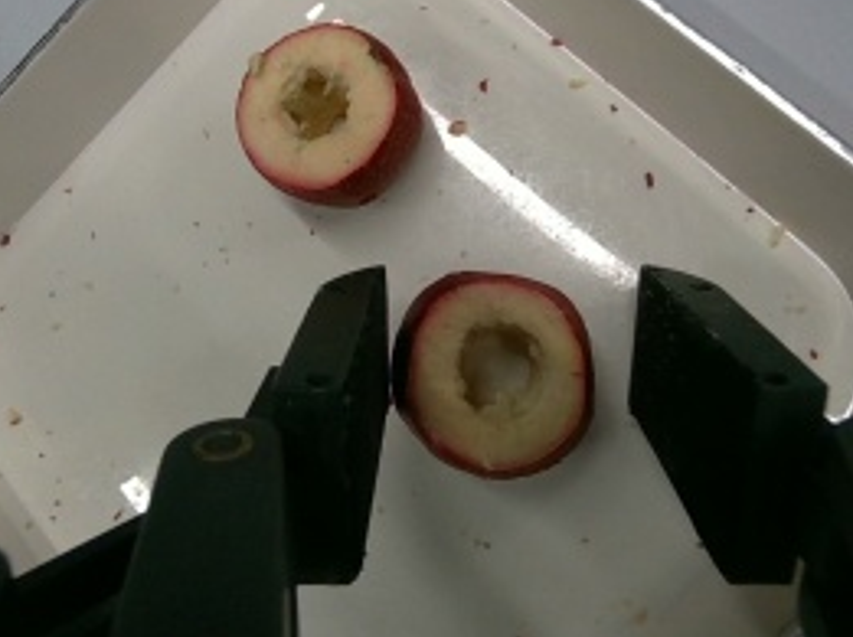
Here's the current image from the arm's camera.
Width of the fruit slice @ [328, 109] please.
0.029 m.

When you look at this picture and think about how far things are from the camera, which would you say is nearer, the tray or the fruit slice @ [328, 109]?
The fruit slice.

